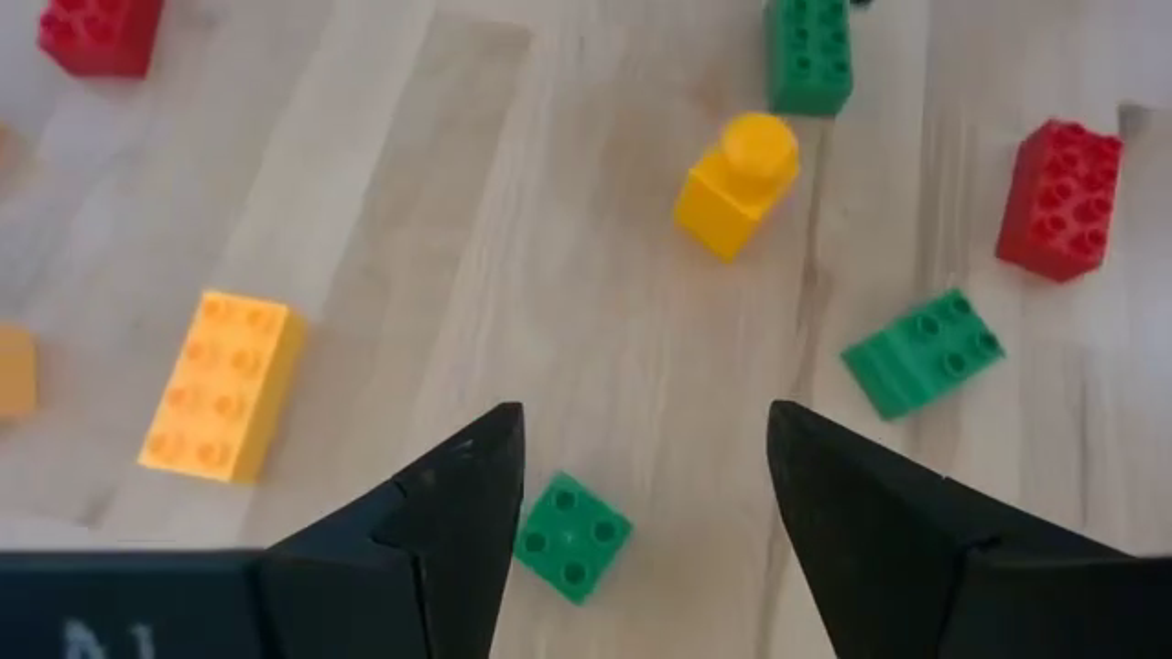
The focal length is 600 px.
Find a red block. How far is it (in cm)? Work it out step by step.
Position in the image: (1055, 226)
Edges: (1045, 274), (1079, 124)
Apparent size = √((1079 - 1045)² + (274 - 124)²) = 154 px
Real size ≈ 6.7 cm
Distance from the camera = focal length × real size / apparent size = 600 × 6.7 / 154 = 26.1 cm
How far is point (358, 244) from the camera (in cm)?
24.7
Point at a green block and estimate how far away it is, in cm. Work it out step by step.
Position in the image: (938, 346)
Edges: (865, 390), (982, 320)
Apparent size = √((982 - 865)² + (390 - 320)²) = 136 px
Real size ≈ 5.5 cm
Distance from the camera = focal length × real size / apparent size = 600 × 5.5 / 136 = 24.3 cm
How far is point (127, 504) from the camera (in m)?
0.21
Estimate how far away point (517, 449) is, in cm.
10.1
